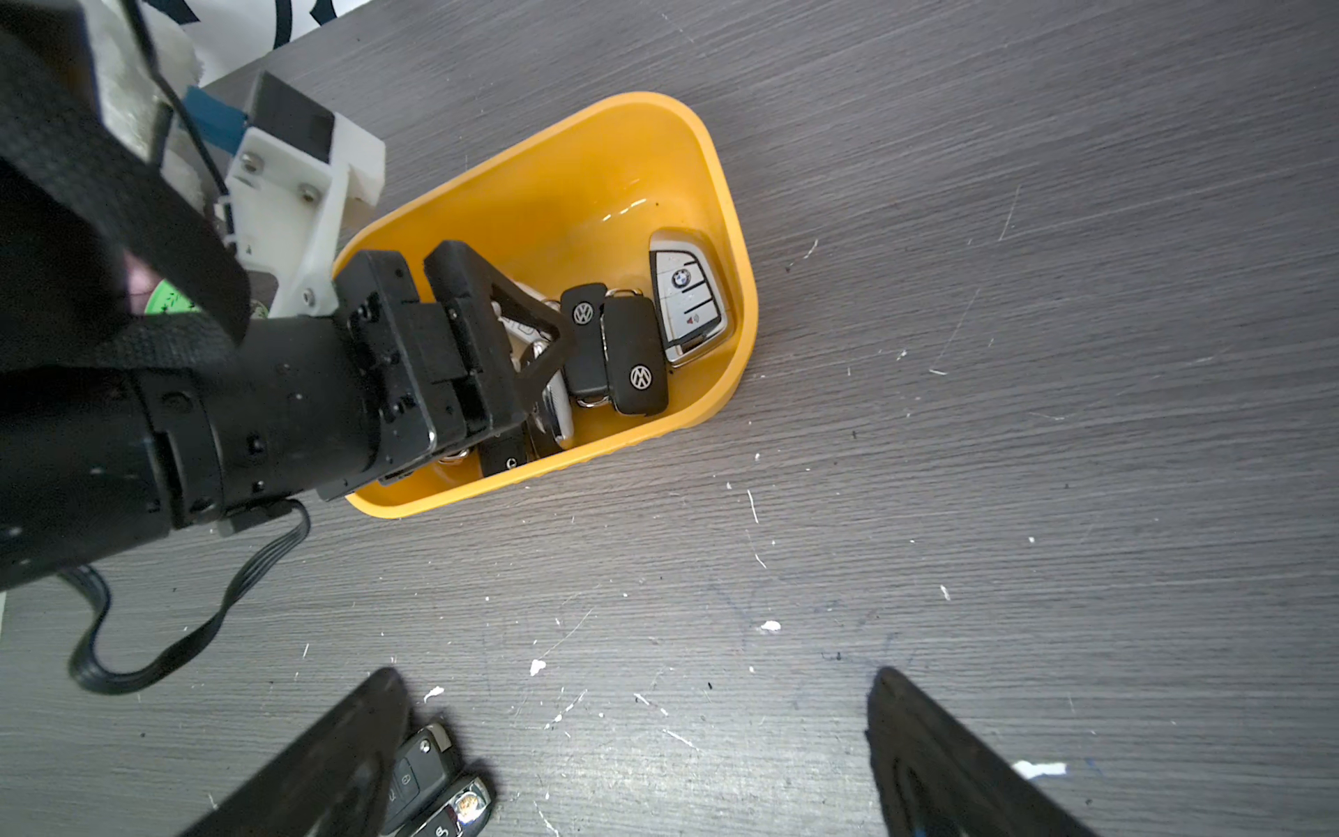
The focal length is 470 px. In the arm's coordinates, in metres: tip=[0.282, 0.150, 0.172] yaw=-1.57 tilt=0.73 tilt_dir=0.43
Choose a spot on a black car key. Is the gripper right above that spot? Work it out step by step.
Black car key: at (583, 370)
Where the gripper would land: (760, 584)
Error right in the image ~ -0.090 m
Error up in the image ~ 0.106 m
Image right, in the arm's axes = (cos(yaw), sin(yaw)) = (cos(-1.57), sin(-1.57)) = (0.001, -1.000)
Image up, in the arm's axes = (-sin(yaw), cos(yaw)) = (1.000, 0.001)
Move = error right * image right + error up * image up = -0.090 * (0.001, -1.000) + 0.106 * (1.000, 0.001) = (0.106, 0.090) m
New position = tip + move = (0.282, 0.150) + (0.106, 0.090) = (0.388, 0.240) m
Length of the move = sqrt(0.106**2 + 0.090**2) = 0.139 m
Lined up (within 0.02 m)? 0.139 >= 0.02, so no
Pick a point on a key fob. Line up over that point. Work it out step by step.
Key fob: at (634, 356)
Where the gripper would land: (760, 584)
Error right in the image ~ -0.059 m
Error up in the image ~ 0.111 m
Image right, in the arm's axes = (cos(yaw), sin(yaw)) = (cos(-1.57), sin(-1.57)) = (0.001, -1.000)
Image up, in the arm's axes = (-sin(yaw), cos(yaw)) = (1.000, 0.001)
Move = error right * image right + error up * image up = -0.059 * (0.001, -1.000) + 0.111 * (1.000, 0.001) = (0.111, 0.059) m
New position = tip + move = (0.282, 0.150) + (0.111, 0.059) = (0.393, 0.209) m
Length of the move = sqrt(0.111**2 + 0.059**2) = 0.126 m
Lined up already (within 0.02 m)? 0.126 >= 0.02, so no
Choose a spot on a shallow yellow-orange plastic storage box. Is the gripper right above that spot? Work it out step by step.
Shallow yellow-orange plastic storage box: at (560, 210)
Where the gripper would land: (760, 584)
Error right in the image ~ -0.110 m
Error up in the image ~ 0.203 m
Image right, in the arm's axes = (cos(yaw), sin(yaw)) = (cos(-1.57), sin(-1.57)) = (0.001, -1.000)
Image up, in the arm's axes = (-sin(yaw), cos(yaw)) = (1.000, 0.001)
Move = error right * image right + error up * image up = -0.110 * (0.001, -1.000) + 0.203 * (1.000, 0.001) = (0.203, 0.110) m
New position = tip + move = (0.282, 0.150) + (0.203, 0.110) = (0.485, 0.260) m
Length of the move = sqrt(0.203**2 + 0.110**2) = 0.231 m
Lined up (within 0.02 m)? 0.231 >= 0.02, so no
